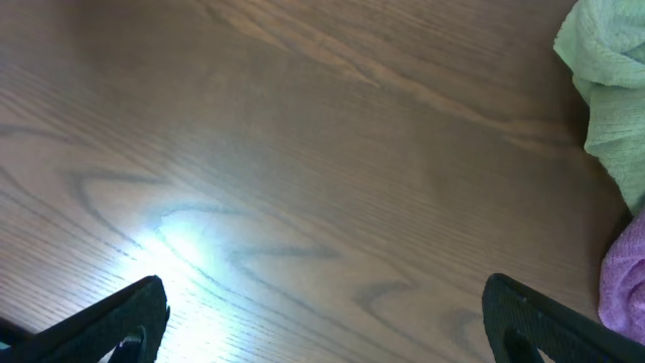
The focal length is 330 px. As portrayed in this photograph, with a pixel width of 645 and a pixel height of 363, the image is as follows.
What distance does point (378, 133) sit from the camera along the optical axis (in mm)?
346

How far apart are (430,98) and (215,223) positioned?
0.867ft

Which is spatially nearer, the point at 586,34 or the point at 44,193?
the point at 586,34

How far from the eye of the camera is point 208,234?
1.129ft

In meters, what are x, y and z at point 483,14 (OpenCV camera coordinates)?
(0.178, -0.179, 0.352)

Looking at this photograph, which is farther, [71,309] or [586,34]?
[71,309]

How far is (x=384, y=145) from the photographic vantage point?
1.134 ft

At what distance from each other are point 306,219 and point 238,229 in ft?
0.24

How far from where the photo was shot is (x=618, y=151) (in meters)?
0.32

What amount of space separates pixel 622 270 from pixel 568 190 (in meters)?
0.09

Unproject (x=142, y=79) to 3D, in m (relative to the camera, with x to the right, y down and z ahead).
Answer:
(-0.193, -0.110, 0.354)

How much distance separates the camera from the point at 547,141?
0.34 meters

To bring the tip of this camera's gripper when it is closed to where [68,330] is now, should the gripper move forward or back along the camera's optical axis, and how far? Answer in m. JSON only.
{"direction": "back", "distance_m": 0.032}

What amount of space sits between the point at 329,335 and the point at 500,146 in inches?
10.50

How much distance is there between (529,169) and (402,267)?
16.9 cm

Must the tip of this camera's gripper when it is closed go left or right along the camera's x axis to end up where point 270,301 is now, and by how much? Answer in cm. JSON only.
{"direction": "left", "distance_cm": 5.1}

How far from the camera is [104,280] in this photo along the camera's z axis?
13.53 inches

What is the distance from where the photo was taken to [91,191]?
1.144ft

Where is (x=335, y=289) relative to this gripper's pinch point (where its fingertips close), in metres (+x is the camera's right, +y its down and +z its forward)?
(0.016, 0.079, 0.245)

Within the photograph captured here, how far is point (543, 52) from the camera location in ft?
1.14

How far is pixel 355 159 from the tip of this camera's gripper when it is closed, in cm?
26.0

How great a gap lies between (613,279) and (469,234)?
0.471 ft

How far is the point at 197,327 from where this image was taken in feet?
1.11

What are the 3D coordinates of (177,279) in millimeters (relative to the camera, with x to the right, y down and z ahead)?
(-149, 105, 343)
